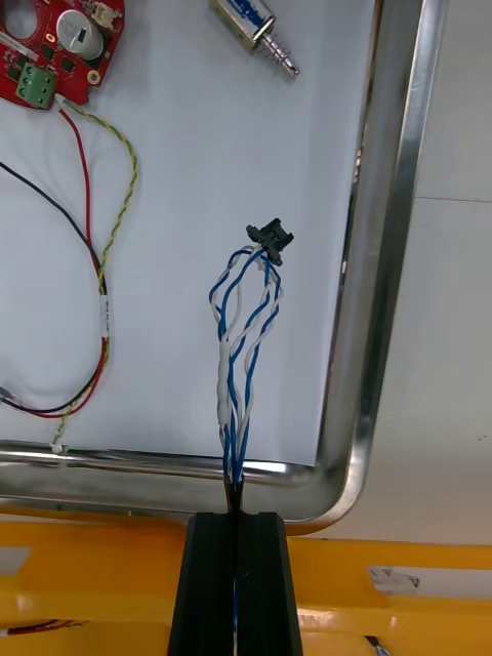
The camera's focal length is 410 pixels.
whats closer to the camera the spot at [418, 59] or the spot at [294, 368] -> the spot at [418, 59]
